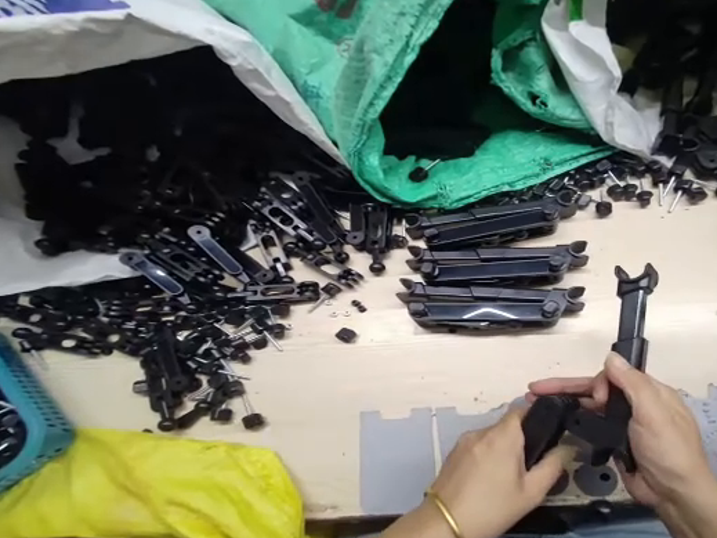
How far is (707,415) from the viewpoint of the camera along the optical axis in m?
0.282

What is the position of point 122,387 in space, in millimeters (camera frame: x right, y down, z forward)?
(-222, 157, 479)

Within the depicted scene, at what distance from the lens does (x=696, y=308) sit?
33.2 centimetres

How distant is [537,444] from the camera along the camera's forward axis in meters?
0.237

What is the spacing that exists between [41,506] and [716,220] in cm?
71.4

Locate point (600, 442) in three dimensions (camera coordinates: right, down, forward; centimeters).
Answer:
(14.2, 13.5, 21.6)

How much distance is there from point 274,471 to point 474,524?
0.209 meters

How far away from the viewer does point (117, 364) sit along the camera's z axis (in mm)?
499

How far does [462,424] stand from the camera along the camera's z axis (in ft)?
1.140

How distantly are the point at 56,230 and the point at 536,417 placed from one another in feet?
1.879

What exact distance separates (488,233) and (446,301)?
0.318 ft

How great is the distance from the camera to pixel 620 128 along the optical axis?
1.295 ft

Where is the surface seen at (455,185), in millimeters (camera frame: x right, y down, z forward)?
(102, -110, 444)

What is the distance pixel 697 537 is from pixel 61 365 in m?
0.587

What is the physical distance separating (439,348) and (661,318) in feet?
0.691

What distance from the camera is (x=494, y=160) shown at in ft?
1.473

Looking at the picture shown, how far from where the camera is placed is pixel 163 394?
441 mm

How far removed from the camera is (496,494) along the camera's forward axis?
217 mm
